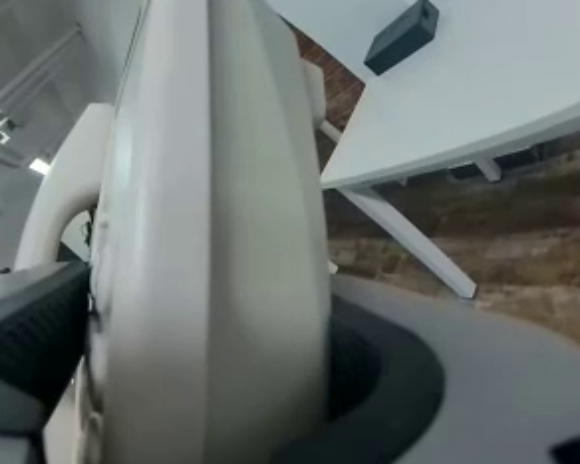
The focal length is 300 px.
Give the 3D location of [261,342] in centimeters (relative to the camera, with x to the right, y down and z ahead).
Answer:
(-0.6, 2.6, 7.5)

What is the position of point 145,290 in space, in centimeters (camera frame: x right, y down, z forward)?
(-2.8, 1.3, 5.9)

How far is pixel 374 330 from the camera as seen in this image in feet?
0.272

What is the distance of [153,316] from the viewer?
6.0 centimetres

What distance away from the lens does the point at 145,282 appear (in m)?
0.059

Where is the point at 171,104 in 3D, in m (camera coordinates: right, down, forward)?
(-0.027, -0.030, 0.063)

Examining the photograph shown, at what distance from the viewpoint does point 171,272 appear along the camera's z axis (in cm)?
6.1

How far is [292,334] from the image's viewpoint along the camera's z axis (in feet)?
0.264

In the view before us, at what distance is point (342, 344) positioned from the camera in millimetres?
89

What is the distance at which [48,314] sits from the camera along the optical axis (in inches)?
2.88

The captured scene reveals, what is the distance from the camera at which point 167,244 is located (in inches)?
2.41

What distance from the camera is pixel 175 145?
63 mm
